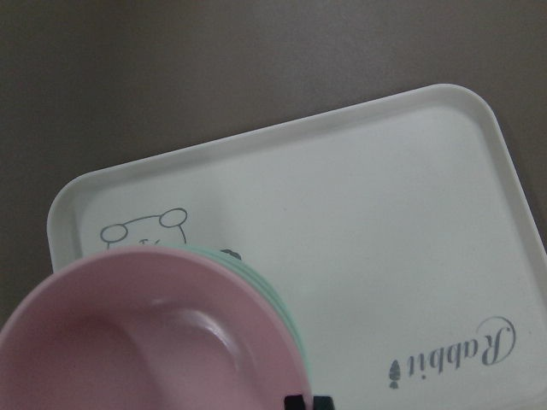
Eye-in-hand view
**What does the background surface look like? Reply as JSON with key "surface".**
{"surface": "plain, dark grey-brown"}

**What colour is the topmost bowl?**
Pink

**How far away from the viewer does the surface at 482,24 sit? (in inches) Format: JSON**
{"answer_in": 11.4}

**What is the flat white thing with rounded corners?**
It is a tray with printed drawings and lettering.

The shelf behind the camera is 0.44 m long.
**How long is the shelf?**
0.44 m

